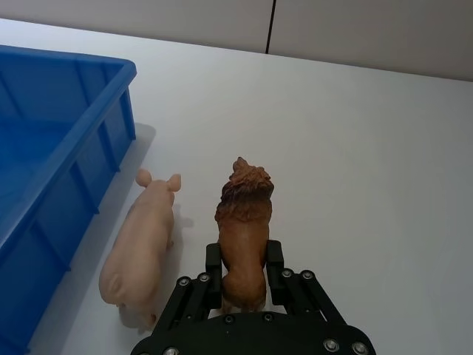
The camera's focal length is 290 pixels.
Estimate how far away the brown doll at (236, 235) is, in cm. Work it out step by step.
Physical span ≈ 2.8 cm
Edges: (219, 234), (268, 237)
Apparent span = √((268 − 219)² + (237 − 234)²) = 49 px
Depth = focal length × physical span ÷ apparent span = 290 × 2.8 ÷ 49 = 16.6 cm
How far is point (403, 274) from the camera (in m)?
0.212
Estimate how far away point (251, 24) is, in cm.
45.8
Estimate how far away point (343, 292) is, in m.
0.198
